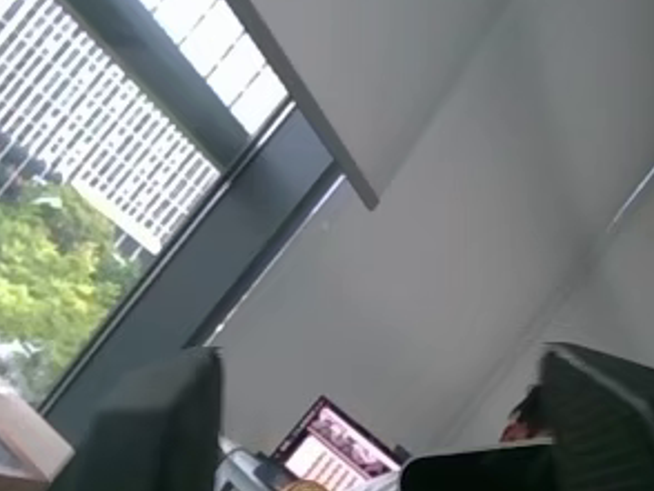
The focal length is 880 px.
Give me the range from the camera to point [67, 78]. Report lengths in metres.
~1.570 metres

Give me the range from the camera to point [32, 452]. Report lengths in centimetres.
~71.1 centimetres

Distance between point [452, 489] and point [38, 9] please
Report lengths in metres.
~1.463 metres

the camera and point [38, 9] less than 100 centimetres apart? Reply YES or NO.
NO

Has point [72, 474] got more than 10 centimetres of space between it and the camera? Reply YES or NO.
NO

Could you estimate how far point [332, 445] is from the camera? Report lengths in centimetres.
~164.5 centimetres

